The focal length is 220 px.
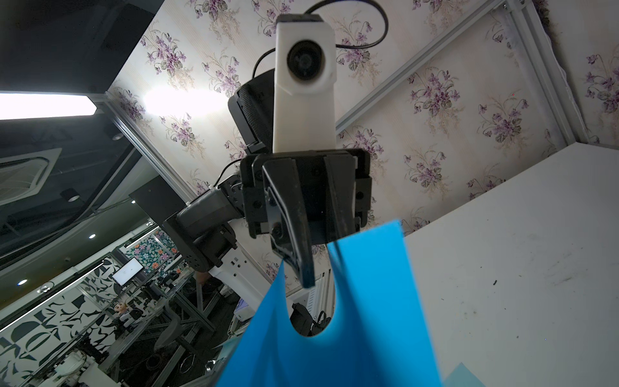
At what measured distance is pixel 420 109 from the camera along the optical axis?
61.0 centimetres

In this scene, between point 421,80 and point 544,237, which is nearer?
point 544,237

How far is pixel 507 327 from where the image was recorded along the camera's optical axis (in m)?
0.346

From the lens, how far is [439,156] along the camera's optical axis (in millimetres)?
644

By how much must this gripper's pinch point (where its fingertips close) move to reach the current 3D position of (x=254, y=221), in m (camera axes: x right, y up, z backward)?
(-0.045, 0.029, -0.074)

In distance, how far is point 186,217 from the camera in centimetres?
37.0

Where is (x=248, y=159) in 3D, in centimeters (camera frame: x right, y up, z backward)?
(-4.6, 2.2, -16.0)

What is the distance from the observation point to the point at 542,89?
537 millimetres

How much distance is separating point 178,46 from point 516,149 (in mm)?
1006

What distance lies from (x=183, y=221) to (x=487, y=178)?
789 mm

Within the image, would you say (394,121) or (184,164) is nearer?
(394,121)

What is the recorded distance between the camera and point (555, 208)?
44.4cm

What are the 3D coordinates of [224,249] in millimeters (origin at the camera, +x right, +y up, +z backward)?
(-177, -109, -443)

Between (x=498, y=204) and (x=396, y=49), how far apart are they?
0.452m

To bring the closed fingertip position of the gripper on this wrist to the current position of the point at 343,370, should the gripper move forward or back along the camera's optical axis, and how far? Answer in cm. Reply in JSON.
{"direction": "back", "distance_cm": 1.8}

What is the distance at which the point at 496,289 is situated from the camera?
0.399 metres

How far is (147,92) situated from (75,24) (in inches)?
93.77

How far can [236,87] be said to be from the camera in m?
0.660

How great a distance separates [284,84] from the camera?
5.36 inches

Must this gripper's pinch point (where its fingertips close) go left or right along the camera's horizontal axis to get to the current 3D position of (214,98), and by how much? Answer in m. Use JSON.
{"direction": "left", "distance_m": 0.306}

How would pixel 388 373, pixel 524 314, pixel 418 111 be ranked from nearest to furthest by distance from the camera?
1. pixel 388 373
2. pixel 524 314
3. pixel 418 111

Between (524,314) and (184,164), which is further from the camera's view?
(184,164)

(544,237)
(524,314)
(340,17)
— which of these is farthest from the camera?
(340,17)

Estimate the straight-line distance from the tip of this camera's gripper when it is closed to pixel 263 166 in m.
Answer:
0.086

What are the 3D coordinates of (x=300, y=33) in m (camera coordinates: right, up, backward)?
(-0.007, 0.086, -0.127)

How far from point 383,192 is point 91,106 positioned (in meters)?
0.922

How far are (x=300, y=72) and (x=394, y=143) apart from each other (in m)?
0.582
